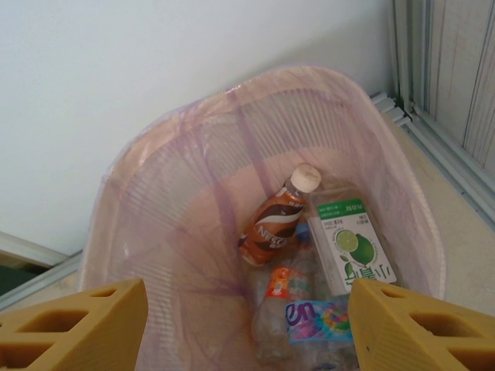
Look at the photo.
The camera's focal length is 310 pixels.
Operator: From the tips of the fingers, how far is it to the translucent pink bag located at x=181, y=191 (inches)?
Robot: 11 in.
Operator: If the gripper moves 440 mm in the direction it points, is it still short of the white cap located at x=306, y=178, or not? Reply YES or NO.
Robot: NO.
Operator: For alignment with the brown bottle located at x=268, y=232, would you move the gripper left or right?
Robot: Right.
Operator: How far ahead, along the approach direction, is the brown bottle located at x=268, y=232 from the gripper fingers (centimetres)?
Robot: 25 cm.
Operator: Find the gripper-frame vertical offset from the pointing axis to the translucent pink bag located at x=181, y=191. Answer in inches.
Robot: 4 in down.
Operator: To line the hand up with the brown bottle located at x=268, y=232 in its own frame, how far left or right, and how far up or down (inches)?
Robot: 1 in right and 6 in down.
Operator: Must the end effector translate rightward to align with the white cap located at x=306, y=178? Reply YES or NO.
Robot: YES.
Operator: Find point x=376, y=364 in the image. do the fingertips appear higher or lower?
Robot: Higher.
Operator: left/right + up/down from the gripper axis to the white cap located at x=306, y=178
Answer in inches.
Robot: 3 in right and 3 in down.
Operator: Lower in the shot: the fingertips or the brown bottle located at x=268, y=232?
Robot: The fingertips.
